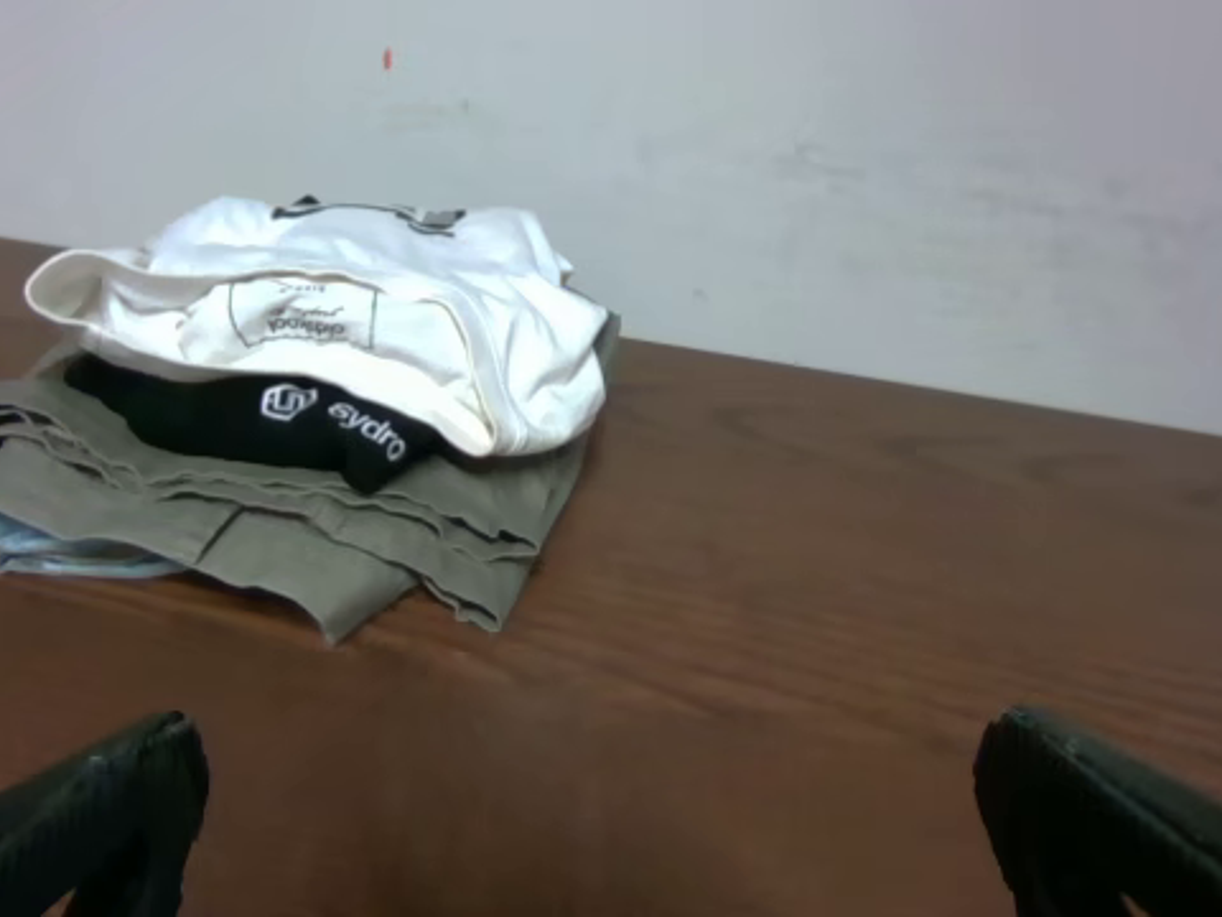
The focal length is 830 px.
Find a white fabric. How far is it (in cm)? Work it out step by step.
Pixel: (372, 301)
Opposite edges: (40, 315), (595, 336)
Apparent size = √((595 − 40)² + (336 − 315)²) = 555 px
Physical size ≈ 23.4 cm
Distance = focal length × physical size / apparent size = 830 × 23.4 / 555 = 35.0 cm
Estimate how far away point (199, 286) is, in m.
0.34
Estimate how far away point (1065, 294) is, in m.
0.57
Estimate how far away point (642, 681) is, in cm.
33.2
